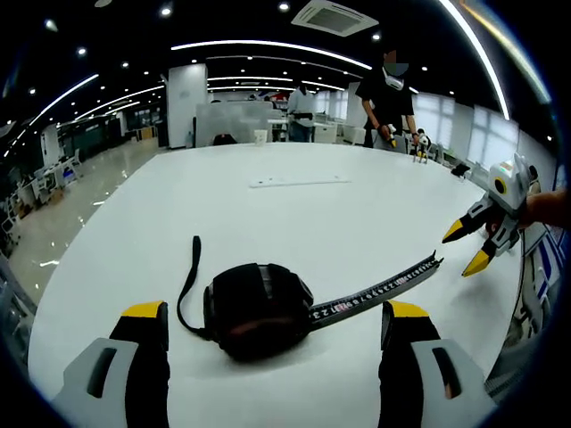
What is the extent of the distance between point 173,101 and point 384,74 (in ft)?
15.93

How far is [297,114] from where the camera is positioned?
255.2 centimetres

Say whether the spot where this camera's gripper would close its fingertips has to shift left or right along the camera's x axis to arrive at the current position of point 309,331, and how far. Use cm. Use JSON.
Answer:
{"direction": "right", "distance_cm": 2.4}

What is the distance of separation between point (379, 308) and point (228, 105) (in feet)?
3.90

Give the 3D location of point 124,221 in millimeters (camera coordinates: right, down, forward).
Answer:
(-352, 9, 317)

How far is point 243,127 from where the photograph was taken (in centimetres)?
102.2

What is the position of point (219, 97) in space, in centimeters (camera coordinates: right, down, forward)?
(-198.8, -382.5, 491.6)

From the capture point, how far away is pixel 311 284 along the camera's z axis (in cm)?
22.6

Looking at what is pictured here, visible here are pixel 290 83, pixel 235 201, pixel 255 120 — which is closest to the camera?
pixel 235 201

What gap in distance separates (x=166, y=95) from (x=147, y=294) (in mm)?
5597

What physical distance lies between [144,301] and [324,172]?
0.60 meters

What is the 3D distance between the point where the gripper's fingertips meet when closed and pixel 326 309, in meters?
0.09

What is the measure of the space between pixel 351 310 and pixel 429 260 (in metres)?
0.18

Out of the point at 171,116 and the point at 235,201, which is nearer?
the point at 235,201

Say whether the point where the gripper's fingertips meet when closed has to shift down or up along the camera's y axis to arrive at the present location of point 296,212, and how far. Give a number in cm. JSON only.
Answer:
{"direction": "up", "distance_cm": 6.8}

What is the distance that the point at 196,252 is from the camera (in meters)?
0.26

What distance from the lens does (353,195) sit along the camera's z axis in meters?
0.46

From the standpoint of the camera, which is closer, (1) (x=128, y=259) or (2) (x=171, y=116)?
(1) (x=128, y=259)

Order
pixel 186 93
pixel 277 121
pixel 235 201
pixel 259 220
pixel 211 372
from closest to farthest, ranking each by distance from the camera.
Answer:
pixel 211 372
pixel 259 220
pixel 235 201
pixel 277 121
pixel 186 93

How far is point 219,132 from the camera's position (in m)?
1.00

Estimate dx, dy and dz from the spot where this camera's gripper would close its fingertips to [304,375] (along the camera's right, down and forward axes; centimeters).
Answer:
(1.8, 8.9, 1.4)

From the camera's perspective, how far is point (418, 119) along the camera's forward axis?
434.4 cm

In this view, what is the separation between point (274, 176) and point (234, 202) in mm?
189

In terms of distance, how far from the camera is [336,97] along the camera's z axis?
527.9cm

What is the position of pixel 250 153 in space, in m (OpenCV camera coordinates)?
(-0.137, -0.281, 0.794)

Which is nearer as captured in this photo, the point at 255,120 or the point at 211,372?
the point at 211,372

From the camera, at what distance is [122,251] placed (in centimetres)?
24.2
